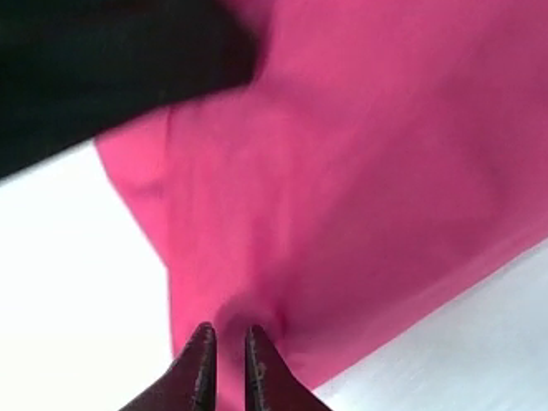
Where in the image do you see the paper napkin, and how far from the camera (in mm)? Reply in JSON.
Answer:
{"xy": [454, 111], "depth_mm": 136}

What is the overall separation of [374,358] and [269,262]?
0.04 m

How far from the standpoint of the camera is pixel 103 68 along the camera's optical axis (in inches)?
4.77

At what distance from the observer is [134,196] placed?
17.5 cm

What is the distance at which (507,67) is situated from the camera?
0.13m

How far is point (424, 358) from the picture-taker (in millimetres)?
153

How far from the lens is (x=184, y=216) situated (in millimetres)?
166

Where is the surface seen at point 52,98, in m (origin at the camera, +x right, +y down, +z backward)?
(-0.039, -0.019, -0.115)

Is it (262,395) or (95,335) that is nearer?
(262,395)

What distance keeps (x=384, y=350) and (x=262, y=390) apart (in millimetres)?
64

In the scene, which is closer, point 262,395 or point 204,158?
point 262,395

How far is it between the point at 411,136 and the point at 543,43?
3.0 cm

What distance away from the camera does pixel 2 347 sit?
213mm

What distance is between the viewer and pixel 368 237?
147 millimetres

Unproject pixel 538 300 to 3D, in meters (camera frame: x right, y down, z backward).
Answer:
(0.057, 0.021, -0.140)

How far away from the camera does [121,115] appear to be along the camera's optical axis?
0.13 m

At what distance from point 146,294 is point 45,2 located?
9.7 cm

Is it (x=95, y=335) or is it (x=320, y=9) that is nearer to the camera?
(x=320, y=9)
